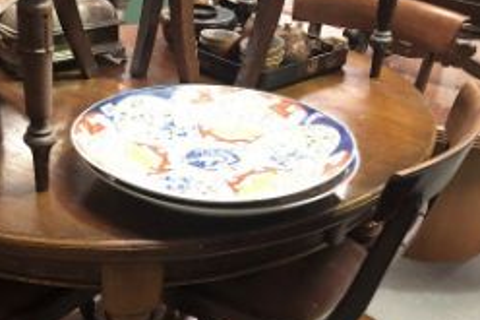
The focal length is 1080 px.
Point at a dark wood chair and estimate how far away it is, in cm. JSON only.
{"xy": [326, 289], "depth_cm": 196.0}
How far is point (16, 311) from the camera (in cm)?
185.1
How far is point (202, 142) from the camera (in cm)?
175.7
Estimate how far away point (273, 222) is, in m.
1.67
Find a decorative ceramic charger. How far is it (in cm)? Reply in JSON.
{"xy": [215, 148], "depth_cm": 174.0}
